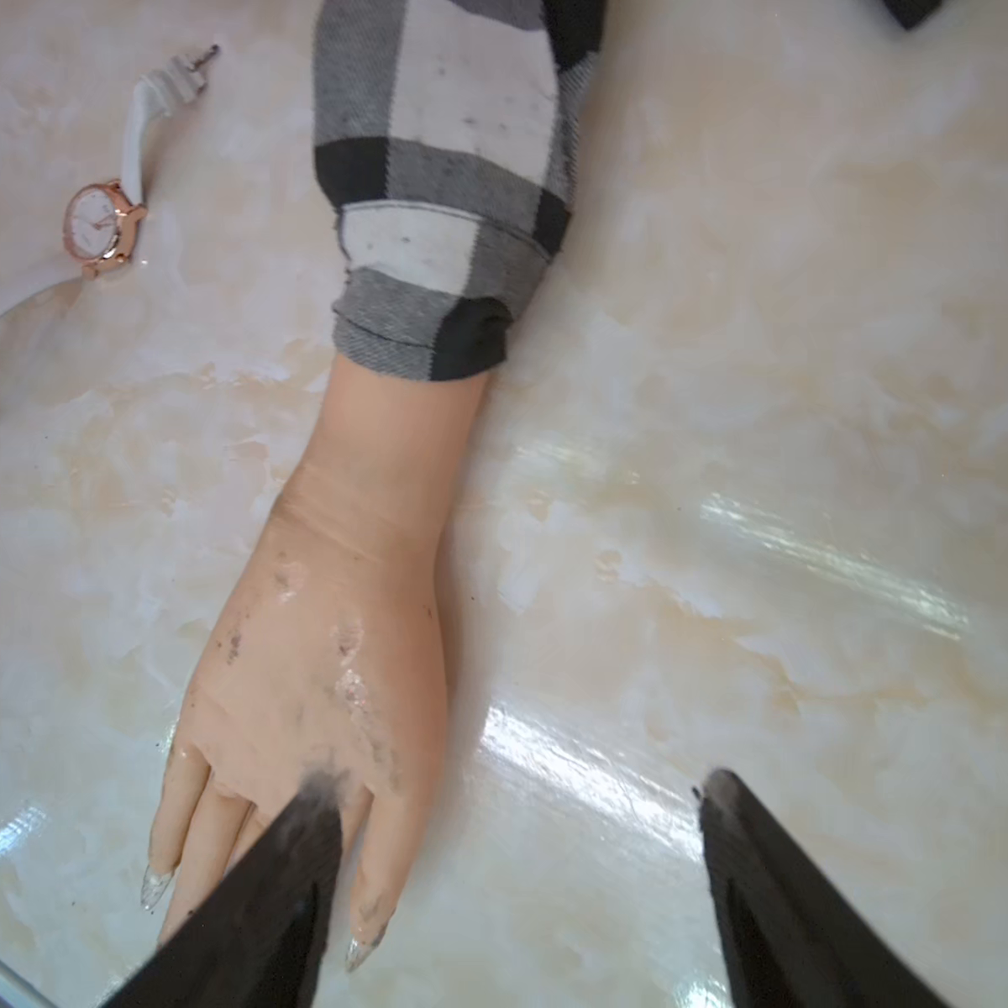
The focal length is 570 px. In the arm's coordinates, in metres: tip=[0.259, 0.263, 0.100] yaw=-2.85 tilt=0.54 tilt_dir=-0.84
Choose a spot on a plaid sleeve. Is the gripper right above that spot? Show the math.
Plaid sleeve: pixel (453, 86)
Where the gripper would land: (580, 672)
Offset right in the image ~ -0.024 m
Offset up in the image ~ 0.146 m
Image right, in the arm's axes = (cos(yaw), sin(yaw)) = (cos(-2.85), sin(-2.85)) = (-0.958, -0.287)
Image up, in the arm's axes = (-sin(yaw), cos(yaw)) = (0.287, -0.958)
Move = offset right * image right + offset up * image up = -0.024 * (-0.958, -0.287) + 0.146 * (0.287, -0.958) = (0.065, -0.133) m
Goal = tip + move = (0.259, 0.263) + (0.065, -0.133) = (0.324, 0.130) m
Length of the move = sqrt(0.065**2 + (-0.133)**2) = 0.148 m
Lined up (within 0.02 m)? 0.148 >= 0.02, so no
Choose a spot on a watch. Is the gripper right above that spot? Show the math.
Watch: pixel (105, 212)
Where the gripper would land: (580, 672)
Offset right in the image ~ -0.189 m
Offset up in the image ~ 0.159 m
Image right, in the arm's axes = (cos(yaw), sin(yaw)) = (cos(-2.85), sin(-2.85)) = (-0.958, -0.287)
Image up, in the arm's axes = (-sin(yaw), cos(yaw)) = (0.287, -0.958)
Move = offset right * image right + offset up * image up = -0.189 * (-0.958, -0.287) + 0.159 * (0.287, -0.958) = (0.227, -0.098) m
Goal = tip + move = (0.259, 0.263) + (0.227, -0.098) = (0.486, 0.165) m
Length of the move = sqrt(0.227**2 + (-0.098)**2) = 0.247 m
Lined up (within 0.02 m)? 0.247 >= 0.02, so no
